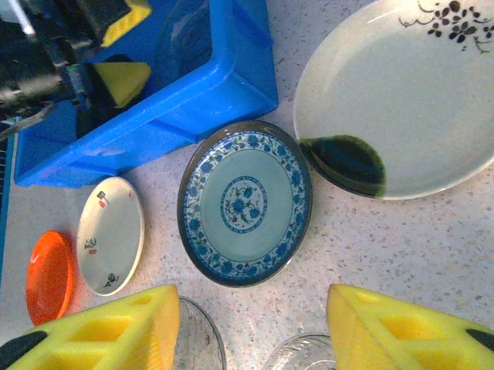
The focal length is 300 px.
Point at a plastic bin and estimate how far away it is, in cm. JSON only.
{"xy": [196, 58], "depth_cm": 34.8}
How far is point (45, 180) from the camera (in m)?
0.380
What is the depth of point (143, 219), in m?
0.350
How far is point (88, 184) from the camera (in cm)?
43.8
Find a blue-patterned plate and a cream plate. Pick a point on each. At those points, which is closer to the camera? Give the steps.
Blue-patterned plate: pixel (245, 192), depth ~ 28.5 cm
Cream plate: pixel (110, 234), depth ~ 41.0 cm
Comparison: 28.5 < 41.0
Closer to the camera: blue-patterned plate
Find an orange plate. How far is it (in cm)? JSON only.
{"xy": [50, 267], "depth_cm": 49.0}
